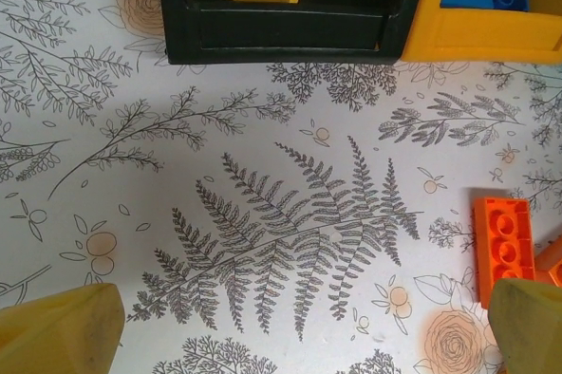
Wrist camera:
Q: Which half of the photo should I crop off to remove the orange brick at (503, 248), right or left?
A: right
Q: If the image were rotated by four quarter turns, would the orange brick at (503, 248) sit on the right or left?
A: right
